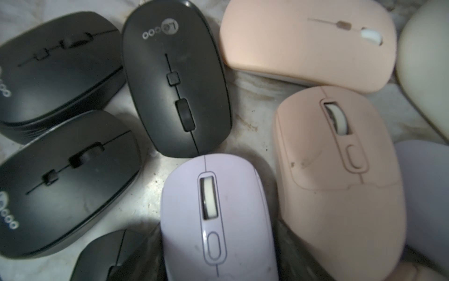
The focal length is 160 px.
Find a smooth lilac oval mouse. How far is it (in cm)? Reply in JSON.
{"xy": [215, 226], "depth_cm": 7.4}
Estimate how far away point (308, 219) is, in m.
0.071
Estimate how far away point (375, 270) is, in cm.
6.7
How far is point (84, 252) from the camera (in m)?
0.096
